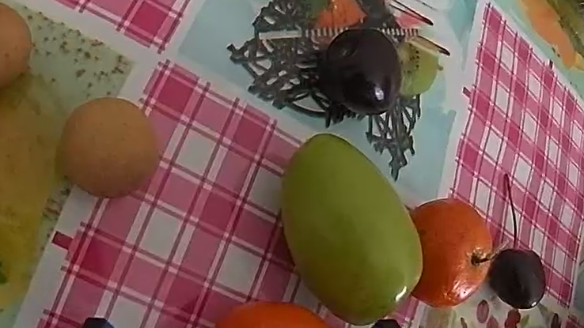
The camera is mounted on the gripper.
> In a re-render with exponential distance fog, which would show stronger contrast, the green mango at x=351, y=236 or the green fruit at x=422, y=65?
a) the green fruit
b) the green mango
b
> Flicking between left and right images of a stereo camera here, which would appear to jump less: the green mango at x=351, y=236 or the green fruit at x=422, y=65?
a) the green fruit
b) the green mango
a
